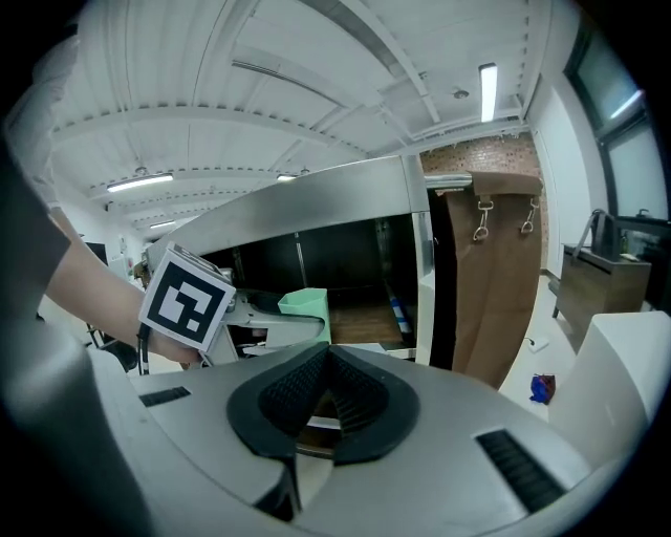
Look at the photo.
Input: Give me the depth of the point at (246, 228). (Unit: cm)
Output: 22.9 centimetres.
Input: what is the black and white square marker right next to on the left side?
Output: a person's hand and forearm
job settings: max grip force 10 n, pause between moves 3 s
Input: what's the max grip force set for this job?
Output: the max grip force is set to 10 n.
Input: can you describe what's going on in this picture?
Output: it's a wide fisheye view from a gripper inside a bright room with a white ceiling and strip lights. a person's arm is on the left by a black and white marker cube, and there's a pale green container ahead near a dark open space. on the right there's a brown hanging panel with metal clips, and a small blue and red item on the floor.
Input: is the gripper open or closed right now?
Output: the black fingers look at least partly open, with a gap between them.
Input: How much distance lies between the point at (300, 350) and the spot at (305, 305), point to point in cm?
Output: Estimated: 10.0 centimetres.
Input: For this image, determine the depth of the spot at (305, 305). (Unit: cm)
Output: About 19.4 centimetres from the camera.
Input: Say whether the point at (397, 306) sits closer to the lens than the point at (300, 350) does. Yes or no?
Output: No.
